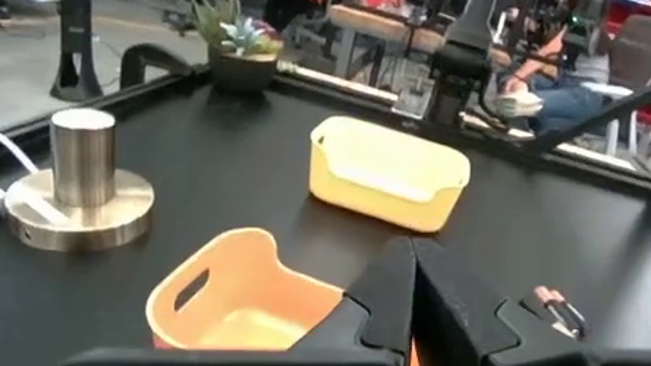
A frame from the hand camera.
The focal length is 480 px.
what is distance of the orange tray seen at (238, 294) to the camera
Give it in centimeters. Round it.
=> Maybe 30cm.
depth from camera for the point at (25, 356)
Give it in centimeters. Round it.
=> Depth: 26cm.
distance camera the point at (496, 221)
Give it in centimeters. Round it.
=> Approximately 51cm.
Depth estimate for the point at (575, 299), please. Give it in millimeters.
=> Roughly 399mm from the viewpoint.
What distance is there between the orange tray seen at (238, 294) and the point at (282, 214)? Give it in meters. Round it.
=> That's roughly 0.15m.
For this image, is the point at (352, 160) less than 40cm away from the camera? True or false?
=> False.
